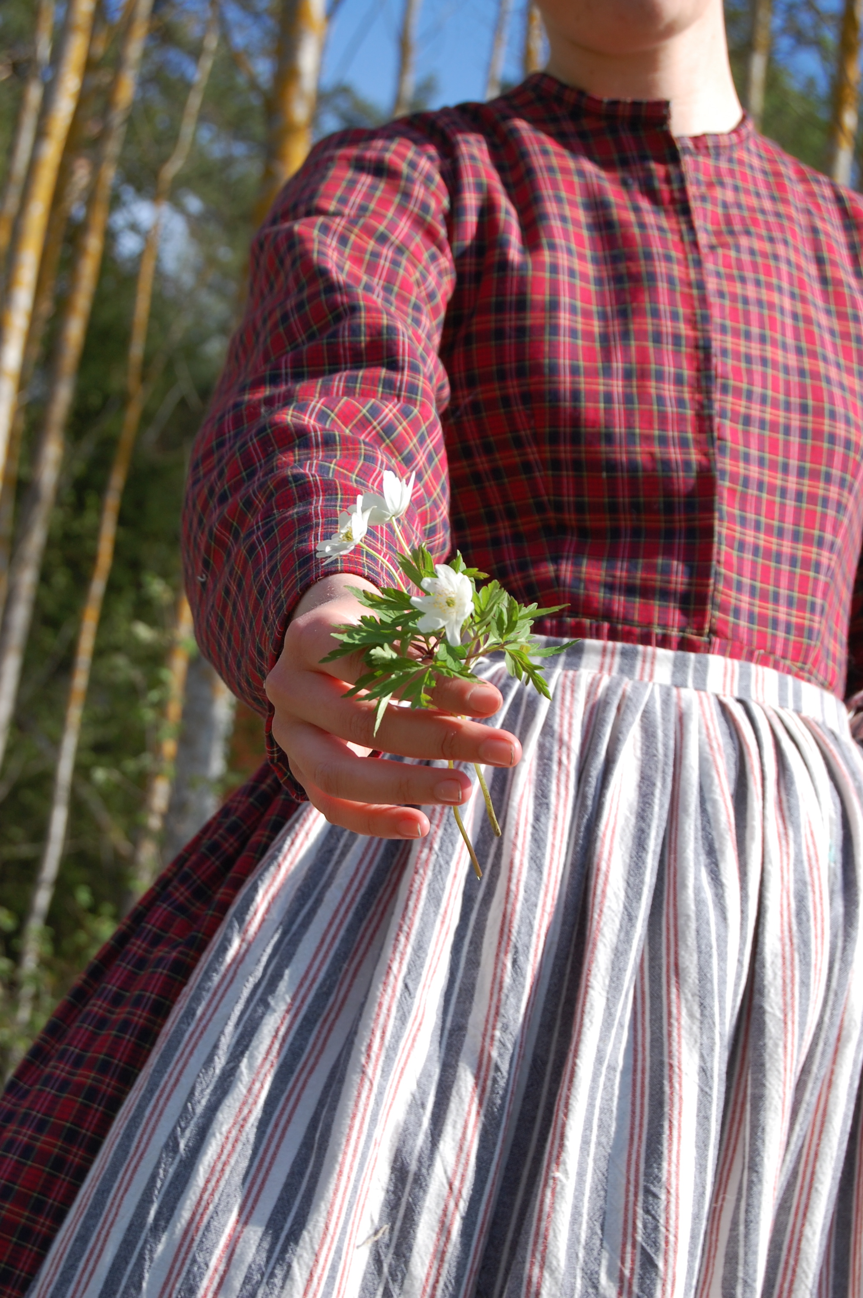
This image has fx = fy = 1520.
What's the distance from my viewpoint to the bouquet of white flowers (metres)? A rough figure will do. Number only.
0.68
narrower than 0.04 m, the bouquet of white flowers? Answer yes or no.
No.
